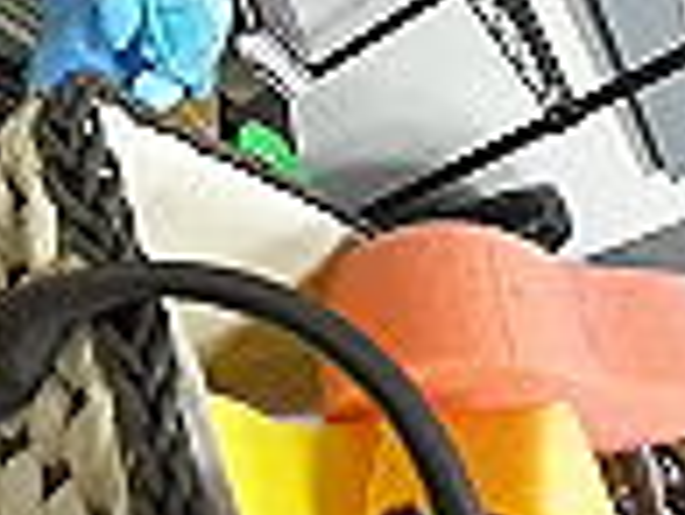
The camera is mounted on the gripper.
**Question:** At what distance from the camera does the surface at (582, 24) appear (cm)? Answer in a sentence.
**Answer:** From where the picture was taken, the surface at (582, 24) is about 114.3 cm away.

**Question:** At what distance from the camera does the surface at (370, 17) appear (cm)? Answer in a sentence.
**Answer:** From where the picture was taken, the surface at (370, 17) is about 110.0 cm away.

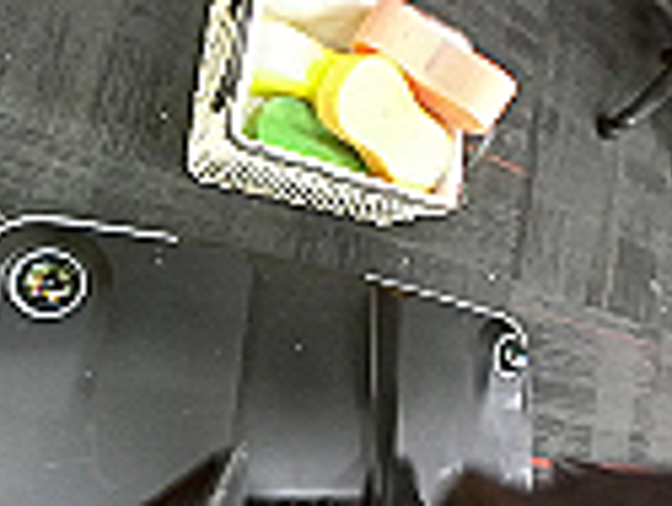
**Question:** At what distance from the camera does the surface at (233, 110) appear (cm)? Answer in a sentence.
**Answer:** From where the picture was taken, the surface at (233, 110) is about 56.9 cm away.

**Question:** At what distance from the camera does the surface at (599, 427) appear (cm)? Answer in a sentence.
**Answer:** From where the picture was taken, the surface at (599, 427) is about 123.3 cm away.

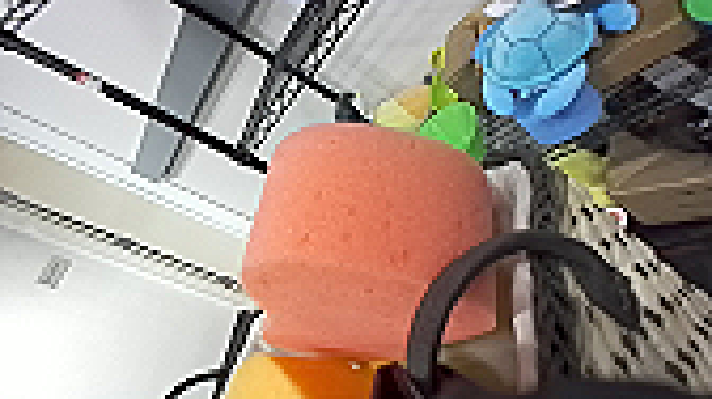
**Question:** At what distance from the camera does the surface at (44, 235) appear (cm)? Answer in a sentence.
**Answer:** From where the picture was taken, the surface at (44, 235) is about 240.6 cm away.

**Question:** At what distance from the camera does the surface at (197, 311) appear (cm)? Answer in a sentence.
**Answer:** From where the picture was taken, the surface at (197, 311) is about 283.5 cm away.

